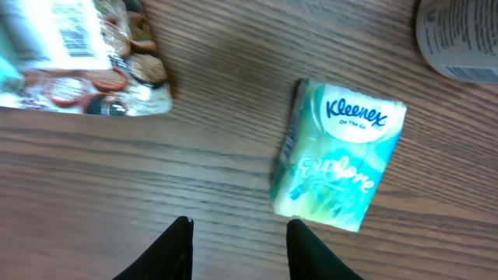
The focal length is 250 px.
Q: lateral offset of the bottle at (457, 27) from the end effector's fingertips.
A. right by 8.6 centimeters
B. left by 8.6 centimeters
A.
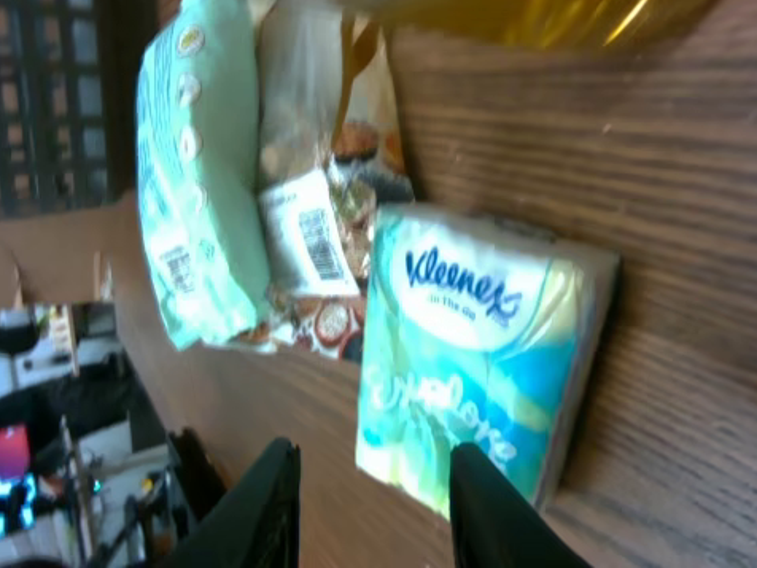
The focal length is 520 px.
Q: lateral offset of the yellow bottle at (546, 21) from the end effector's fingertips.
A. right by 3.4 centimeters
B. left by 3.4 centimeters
A.
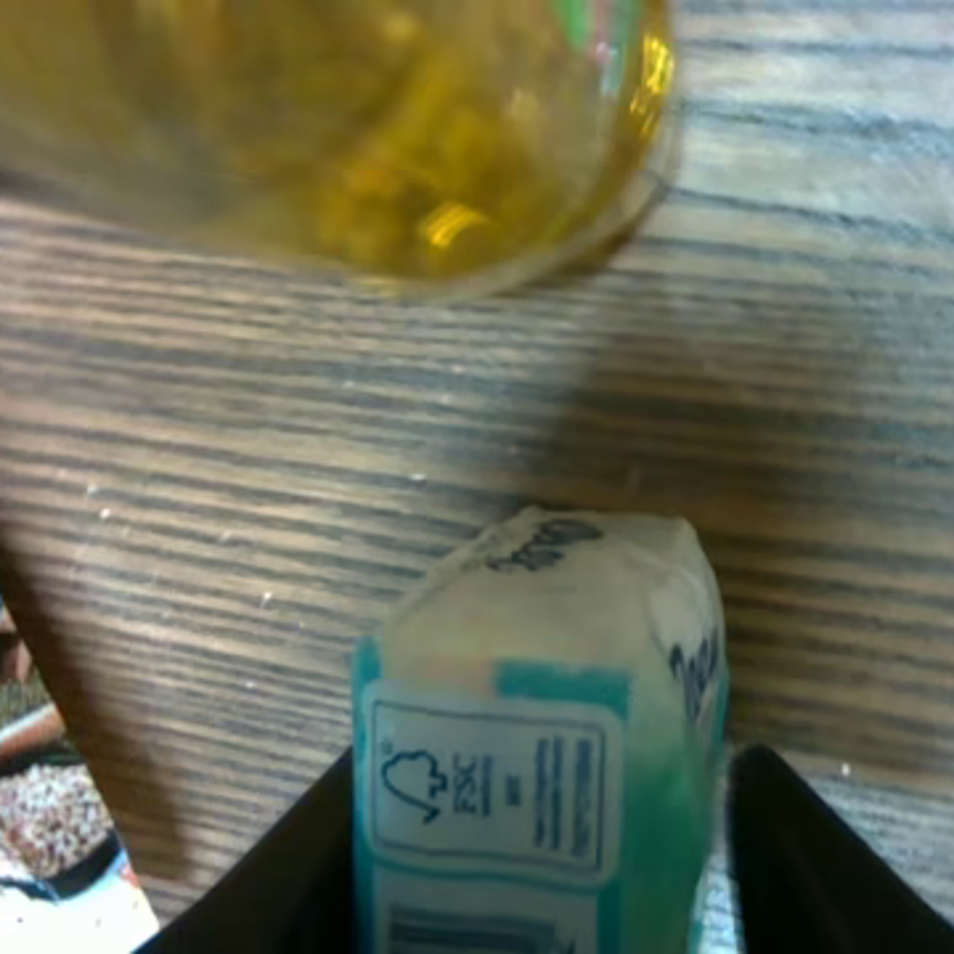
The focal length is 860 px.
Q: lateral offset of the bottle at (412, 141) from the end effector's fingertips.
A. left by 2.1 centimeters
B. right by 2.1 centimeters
A.
